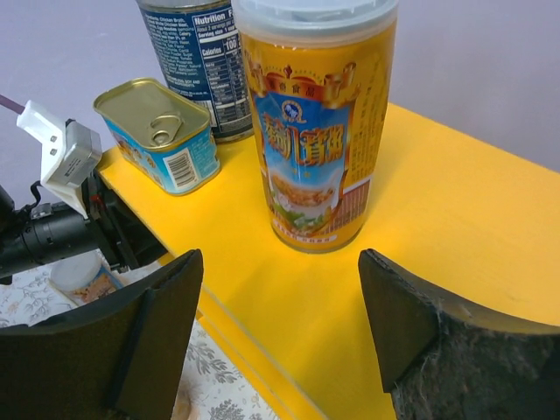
Seen from the camera, the spot at pixel [325, 328] lies at a depth of seven inches.
The estimated depth of the spot at pixel [107, 357] from the camera is three inches.
Measured from the camera, the spot at pixel [530, 23] is sixteen inches away.
